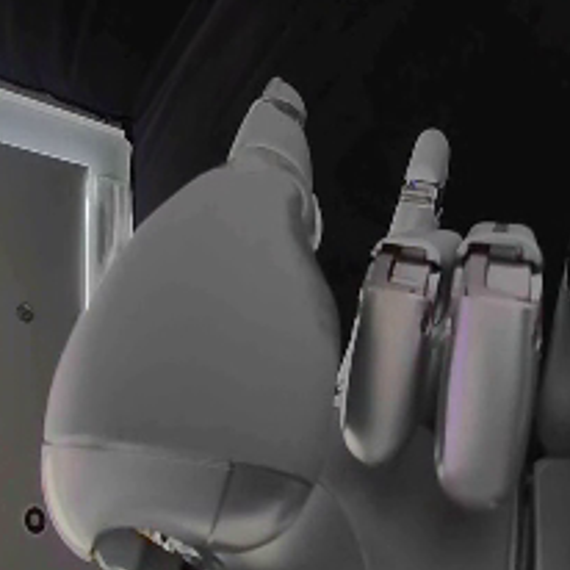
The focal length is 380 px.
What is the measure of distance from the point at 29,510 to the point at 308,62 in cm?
153.7

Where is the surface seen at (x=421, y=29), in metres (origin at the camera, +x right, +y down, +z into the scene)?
(0.185, -0.274, 0.432)

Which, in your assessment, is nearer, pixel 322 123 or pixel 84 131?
pixel 322 123

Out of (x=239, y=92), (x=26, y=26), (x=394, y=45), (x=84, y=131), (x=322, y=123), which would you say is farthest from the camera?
(x=84, y=131)

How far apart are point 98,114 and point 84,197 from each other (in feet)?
1.251

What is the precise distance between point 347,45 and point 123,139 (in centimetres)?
154.6

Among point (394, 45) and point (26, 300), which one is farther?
point (26, 300)

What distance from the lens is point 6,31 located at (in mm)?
1157

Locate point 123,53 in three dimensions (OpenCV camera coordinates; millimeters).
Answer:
(-699, -745, 1365)

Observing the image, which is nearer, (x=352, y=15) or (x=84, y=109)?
(x=352, y=15)

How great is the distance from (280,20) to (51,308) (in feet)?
4.278

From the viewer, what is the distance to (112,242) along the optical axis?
1626mm

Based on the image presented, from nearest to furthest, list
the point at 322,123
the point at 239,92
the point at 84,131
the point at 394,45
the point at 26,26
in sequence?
the point at 394,45 < the point at 322,123 < the point at 239,92 < the point at 26,26 < the point at 84,131

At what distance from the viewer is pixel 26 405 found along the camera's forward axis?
1.267 metres

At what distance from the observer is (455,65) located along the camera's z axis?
400 millimetres

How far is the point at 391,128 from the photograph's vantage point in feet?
1.696

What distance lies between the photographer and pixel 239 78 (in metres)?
0.902

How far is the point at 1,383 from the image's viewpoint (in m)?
1.231

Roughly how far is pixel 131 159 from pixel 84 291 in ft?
2.008

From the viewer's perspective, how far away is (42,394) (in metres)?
1.319

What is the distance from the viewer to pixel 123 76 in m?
1.483

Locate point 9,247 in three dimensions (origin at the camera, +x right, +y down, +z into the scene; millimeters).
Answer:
(-1168, -72, 1360)

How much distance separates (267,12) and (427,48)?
1.645 ft
